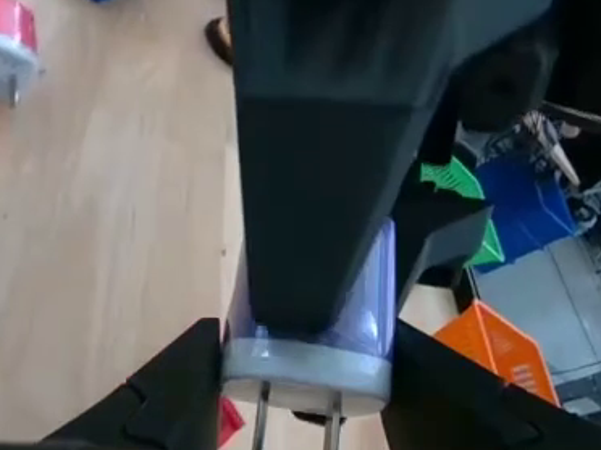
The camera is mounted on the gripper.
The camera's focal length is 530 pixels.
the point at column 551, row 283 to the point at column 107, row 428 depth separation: 3821 millimeters
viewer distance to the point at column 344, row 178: 72 millimeters
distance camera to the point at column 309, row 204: 73 millimeters
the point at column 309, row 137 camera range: 70 millimeters
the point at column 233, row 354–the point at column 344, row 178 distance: 35 millimeters
